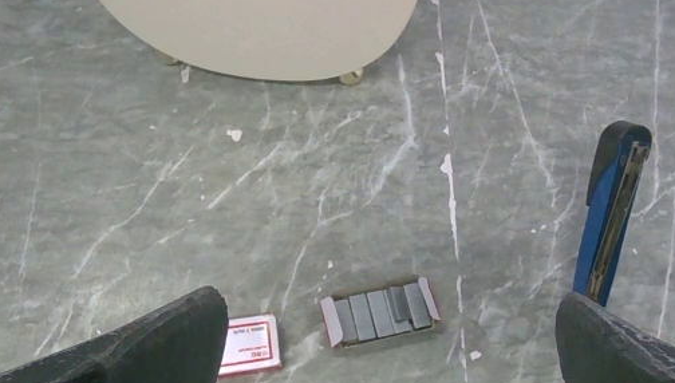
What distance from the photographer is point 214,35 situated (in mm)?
461

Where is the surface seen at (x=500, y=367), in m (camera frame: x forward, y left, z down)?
(0.413, -0.122, 0.132)

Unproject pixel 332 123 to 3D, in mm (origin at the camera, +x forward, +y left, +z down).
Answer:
(505, 2, -57)

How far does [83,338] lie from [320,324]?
15.8cm

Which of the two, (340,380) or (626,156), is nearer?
(626,156)

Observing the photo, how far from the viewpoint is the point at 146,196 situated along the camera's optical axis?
1.504 ft

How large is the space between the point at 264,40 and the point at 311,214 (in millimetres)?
138

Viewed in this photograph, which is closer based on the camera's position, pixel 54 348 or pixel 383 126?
pixel 54 348

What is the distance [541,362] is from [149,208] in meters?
0.32

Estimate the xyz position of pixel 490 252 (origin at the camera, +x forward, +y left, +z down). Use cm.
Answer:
(46.0, -12.6, 5.0)

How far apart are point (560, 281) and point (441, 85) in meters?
0.21

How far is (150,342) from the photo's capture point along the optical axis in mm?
111

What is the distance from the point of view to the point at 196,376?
5.17 inches

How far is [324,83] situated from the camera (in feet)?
1.72

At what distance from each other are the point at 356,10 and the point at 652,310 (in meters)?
0.34

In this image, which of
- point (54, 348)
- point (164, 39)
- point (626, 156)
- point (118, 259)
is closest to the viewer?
point (626, 156)

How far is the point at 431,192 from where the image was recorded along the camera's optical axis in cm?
48.2

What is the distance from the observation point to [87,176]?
46.2 centimetres

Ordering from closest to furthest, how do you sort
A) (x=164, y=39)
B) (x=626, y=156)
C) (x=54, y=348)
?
(x=626, y=156) < (x=54, y=348) < (x=164, y=39)

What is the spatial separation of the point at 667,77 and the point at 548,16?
5.51 inches

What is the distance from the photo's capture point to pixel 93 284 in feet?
1.39

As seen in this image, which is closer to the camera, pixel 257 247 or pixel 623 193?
pixel 623 193

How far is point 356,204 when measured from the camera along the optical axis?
1.543ft
